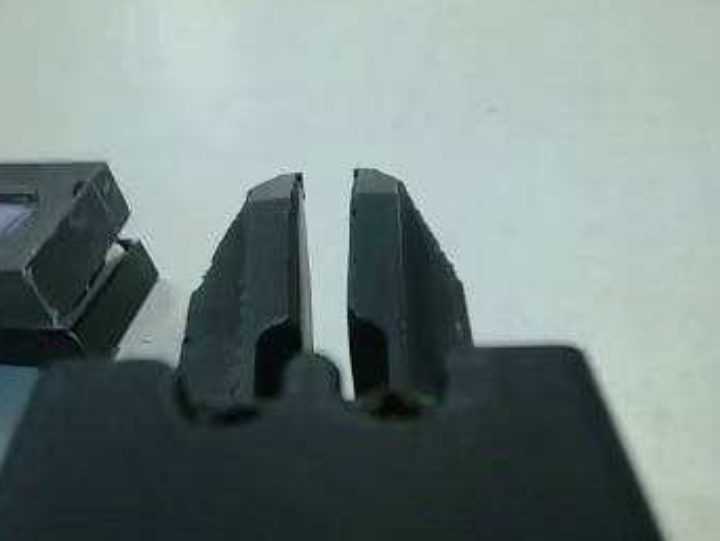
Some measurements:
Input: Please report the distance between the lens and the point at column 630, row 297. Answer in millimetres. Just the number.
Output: 206
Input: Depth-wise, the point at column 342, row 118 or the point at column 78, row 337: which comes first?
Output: point at column 78, row 337
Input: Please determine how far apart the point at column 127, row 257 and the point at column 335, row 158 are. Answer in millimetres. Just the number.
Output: 108
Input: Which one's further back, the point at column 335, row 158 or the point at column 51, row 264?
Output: point at column 335, row 158
